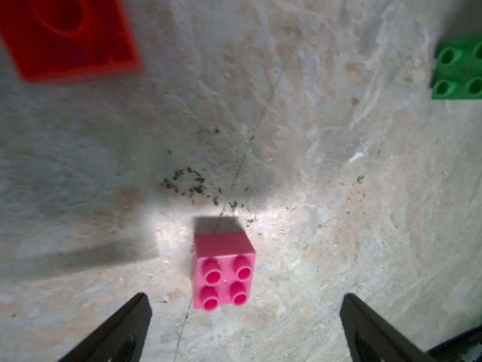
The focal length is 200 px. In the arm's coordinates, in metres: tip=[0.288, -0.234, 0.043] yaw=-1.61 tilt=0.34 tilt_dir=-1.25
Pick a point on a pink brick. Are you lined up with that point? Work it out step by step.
Pink brick: pixel (224, 275)
Going straight down, the gripper lands at: (237, 277)
Offset right in the image ≈ -0.006 m
Offset up in the image ≈ 0.000 m
Image right, in the arm's axes = (cos(yaw), sin(yaw)) = (cos(-1.61), sin(-1.61)) = (-0.039, -0.999)
Image up, in the arm's axes = (-sin(yaw), cos(yaw)) = (0.999, -0.039)
Move = offset right * image right + offset up * image up = -0.006 * (-0.039, -0.999) + 0.000 * (0.999, -0.039) = (0.000, 0.006) m
Target = tip + move = (0.288, -0.234) + (0.000, 0.006) = (0.288, -0.228) m
Distance to move = sqrt(0.000^2 + 0.006^2) = 0.006 m
Lined up (within 0.02 m)? 0.006 < 0.02, so yes
